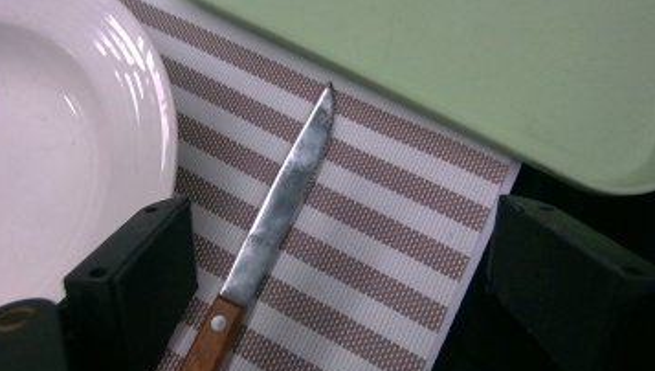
Find which of pixel (x=52, y=87) and pixel (x=200, y=368) lies farther from the camera.

pixel (x=52, y=87)

I need to know which of pixel (x=140, y=6) and the wooden-handled knife located at (x=279, y=197) is farther from the camera.

pixel (x=140, y=6)

camera to pixel (x=545, y=173) distance pls
Use inches.

7.1 inches

Where along the depth axis is pixel (x=54, y=92), counting from the camera? Use inches.

7.3 inches

